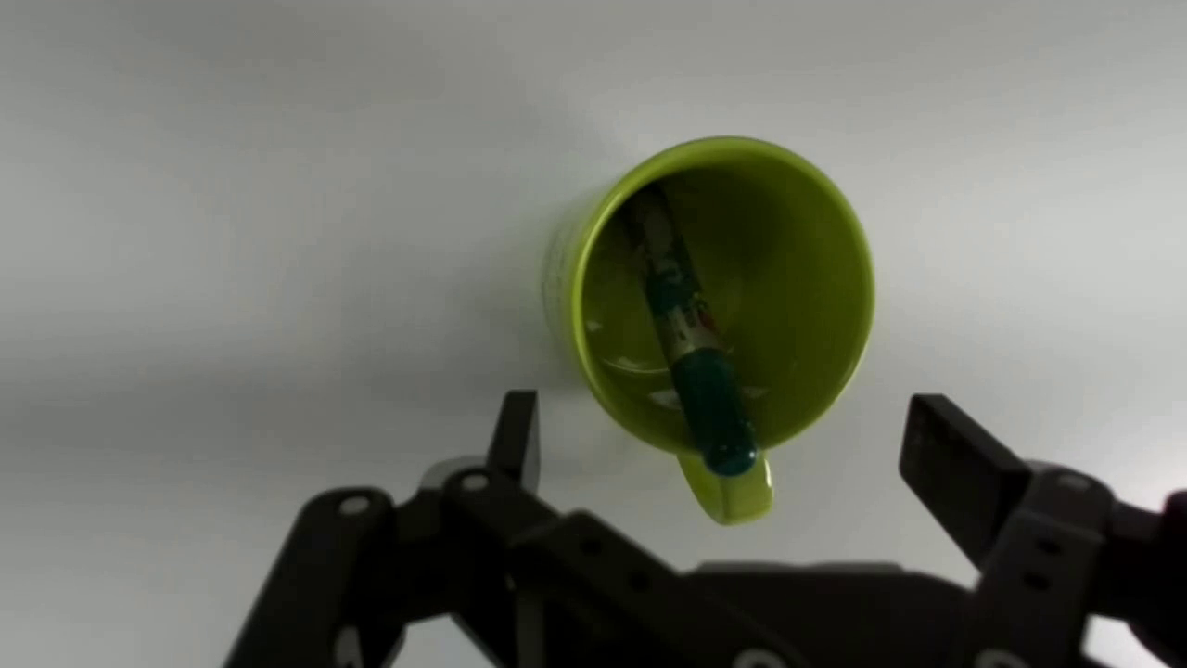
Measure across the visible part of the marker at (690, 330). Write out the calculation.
True size ≈ 1.7 cm
Opposite edges: (660, 341), (713, 323)
Apparent size = sqrt((713 - 660)^2 + (341 - 323)^2) = 56 px
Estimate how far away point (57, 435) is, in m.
0.25
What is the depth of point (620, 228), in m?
0.26
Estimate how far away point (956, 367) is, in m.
0.30
